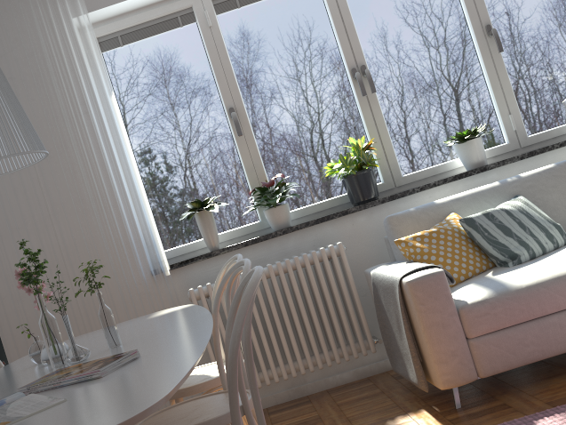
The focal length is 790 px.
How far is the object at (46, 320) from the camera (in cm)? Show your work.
Edge pixels: (23, 268), (54, 367)
True span ≈ 35.1 cm
Span in pixels = sqrt((54 - 23)^2 + (367 - 268)^2) = 104 px
Distance = focal length * true span / span in pixels = 790 * 35.1 / 104 = 266.6 cm
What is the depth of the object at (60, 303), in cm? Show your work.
Edge pixels: (49, 278), (83, 361)
True span ≈ 27.5 cm
Span in pixels = sqrt((83 - 49)^2 + (361 - 278)^2) = 90 px
Distance = focal length * true span / span in pixels = 790 * 27.5 / 90 = 241.4 cm
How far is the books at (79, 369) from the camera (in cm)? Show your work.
Edge pixels: (20, 388), (137, 358)
True span ≈ 31.5 cm
Span in pixels = sqrt((137 - 20)^2 + (388 - 358)^2) = 121 px
Distance = focal length * true span / span in pixels = 790 * 31.5 / 121 = 205.7 cm
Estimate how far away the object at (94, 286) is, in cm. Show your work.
Edge pixels: (97, 259), (111, 348)
True span ≈ 29.3 cm
Span in pixels = sqrt((111 - 97)^2 + (348 - 259)^2) = 90 px
Distance = focal length * true span / span in pixels = 790 * 29.3 / 90 = 257.2 cm
